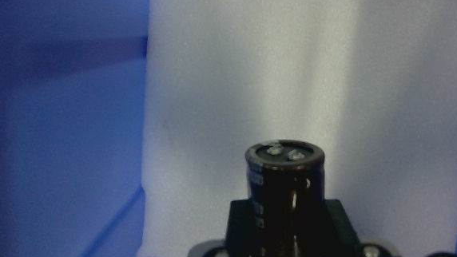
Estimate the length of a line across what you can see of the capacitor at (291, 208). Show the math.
Actual size ~ 2.6 cm
Edges: (252, 208), (322, 208)
Size in the image = 322 - 252 = 70 px
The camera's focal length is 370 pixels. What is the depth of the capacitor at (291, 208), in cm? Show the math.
Depth = focal length * actual size / size in the image = 370 * 2.6 / 70 = 13.7 cm
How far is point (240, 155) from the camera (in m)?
0.198
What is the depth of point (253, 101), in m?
0.193
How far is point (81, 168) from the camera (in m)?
0.137
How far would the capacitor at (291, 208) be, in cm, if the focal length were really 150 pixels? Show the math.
Depth = focal length * actual size / size in the image = 150 * 2.6 / 70 = 5.6 cm
